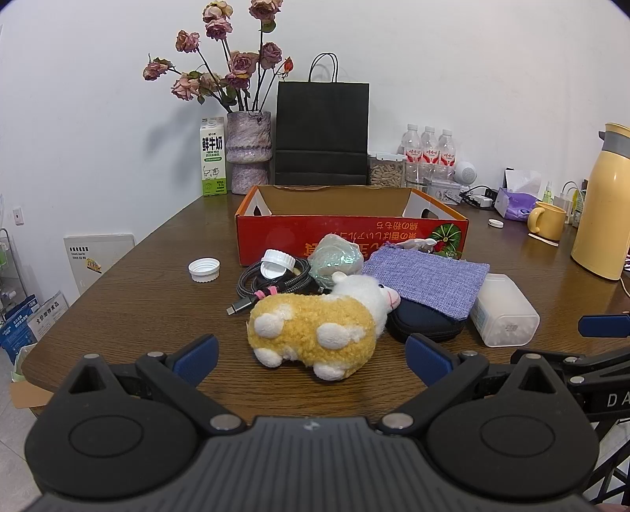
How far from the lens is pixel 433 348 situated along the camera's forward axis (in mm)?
113

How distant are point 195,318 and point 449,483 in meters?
0.291

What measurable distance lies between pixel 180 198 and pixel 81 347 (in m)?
0.799

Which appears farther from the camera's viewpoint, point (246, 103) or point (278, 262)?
point (246, 103)

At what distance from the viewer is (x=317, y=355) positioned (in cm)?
20.4

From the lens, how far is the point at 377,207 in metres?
0.595

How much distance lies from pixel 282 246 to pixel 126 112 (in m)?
0.900

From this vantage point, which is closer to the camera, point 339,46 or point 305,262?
point 305,262

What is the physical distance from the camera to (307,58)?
2.437 ft

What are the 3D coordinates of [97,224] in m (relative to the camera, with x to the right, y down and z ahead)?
(-0.875, -0.157, 0.953)

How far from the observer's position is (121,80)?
2.389 ft

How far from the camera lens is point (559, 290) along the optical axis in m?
0.344

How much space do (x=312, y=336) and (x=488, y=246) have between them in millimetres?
453

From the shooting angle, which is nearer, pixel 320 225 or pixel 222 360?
pixel 222 360

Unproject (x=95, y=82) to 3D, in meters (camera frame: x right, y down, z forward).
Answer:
(-0.817, -0.677, 0.714)

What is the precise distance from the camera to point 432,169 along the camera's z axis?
2.723 ft

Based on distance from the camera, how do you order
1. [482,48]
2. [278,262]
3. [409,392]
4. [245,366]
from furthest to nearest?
[482,48]
[278,262]
[245,366]
[409,392]

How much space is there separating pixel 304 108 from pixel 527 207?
0.701 meters

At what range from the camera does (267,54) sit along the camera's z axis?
59.0 centimetres

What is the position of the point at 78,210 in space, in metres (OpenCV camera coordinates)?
(-0.980, -0.219, 0.923)

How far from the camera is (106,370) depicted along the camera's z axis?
0.072 metres

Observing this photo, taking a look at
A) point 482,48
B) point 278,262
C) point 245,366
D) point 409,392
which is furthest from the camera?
point 482,48

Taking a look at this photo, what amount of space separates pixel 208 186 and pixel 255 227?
53.9 centimetres
